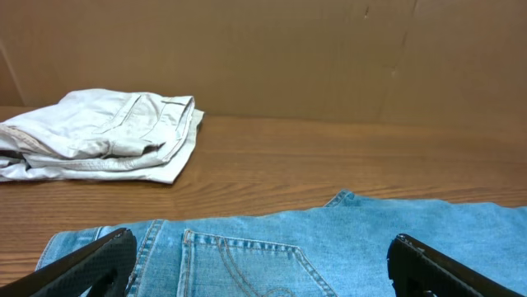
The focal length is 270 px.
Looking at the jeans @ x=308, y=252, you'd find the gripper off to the left in this shot.
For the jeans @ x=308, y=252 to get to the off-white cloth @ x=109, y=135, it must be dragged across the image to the left.
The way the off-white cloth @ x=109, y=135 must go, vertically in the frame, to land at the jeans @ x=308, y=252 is down.
